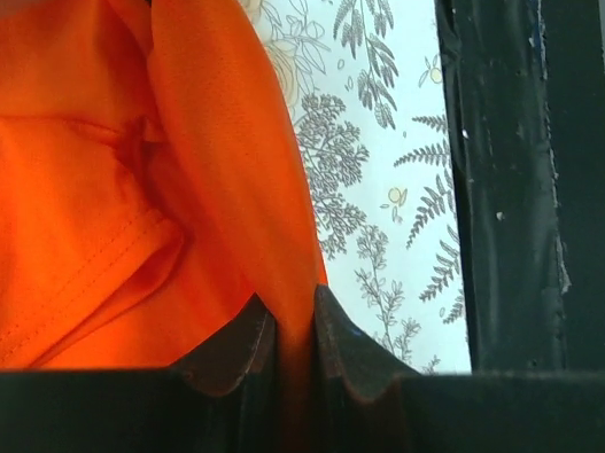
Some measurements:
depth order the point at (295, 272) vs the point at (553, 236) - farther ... the point at (553, 236)
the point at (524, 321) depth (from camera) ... 0.261 metres
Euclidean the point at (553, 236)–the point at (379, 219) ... 0.122 metres
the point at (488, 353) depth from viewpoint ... 0.251 metres
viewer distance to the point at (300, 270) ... 0.118 metres
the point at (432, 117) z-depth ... 0.246 metres
